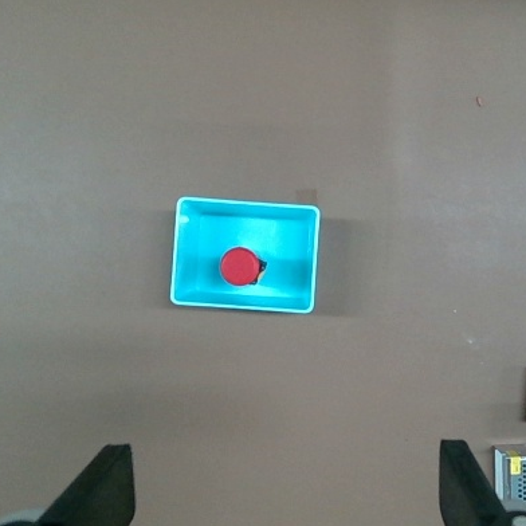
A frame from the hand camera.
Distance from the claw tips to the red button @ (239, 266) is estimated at 327 mm.
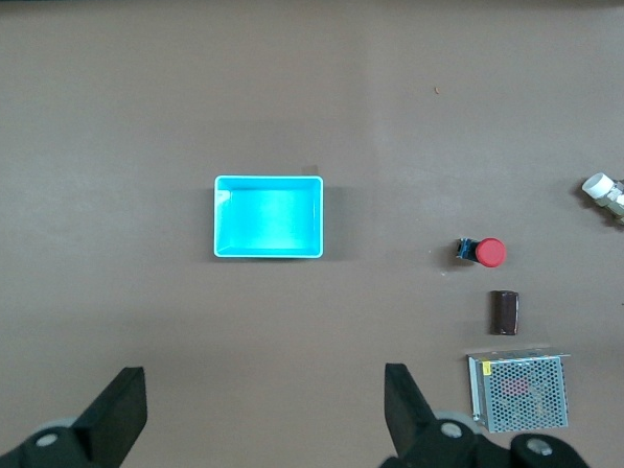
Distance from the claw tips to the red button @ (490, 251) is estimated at 447 mm.
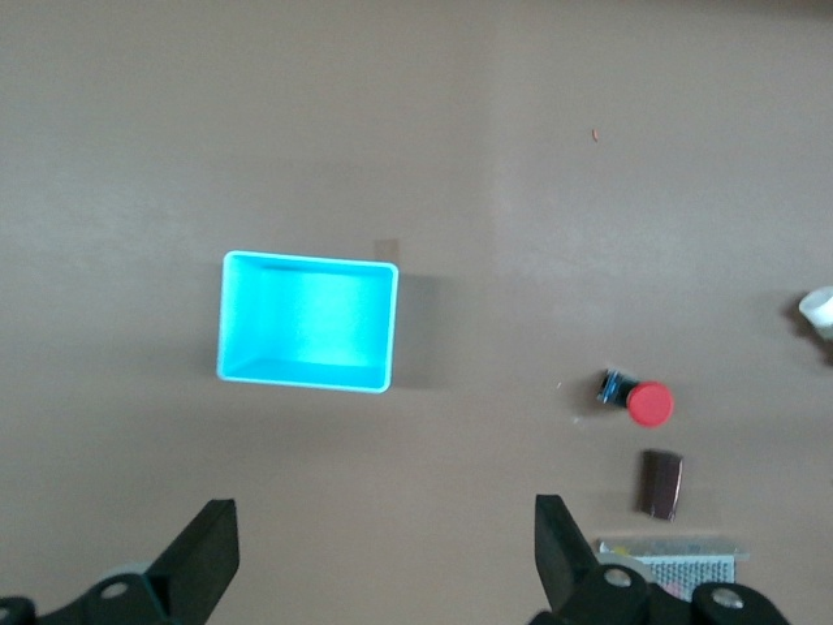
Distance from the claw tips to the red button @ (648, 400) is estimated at 322 mm.
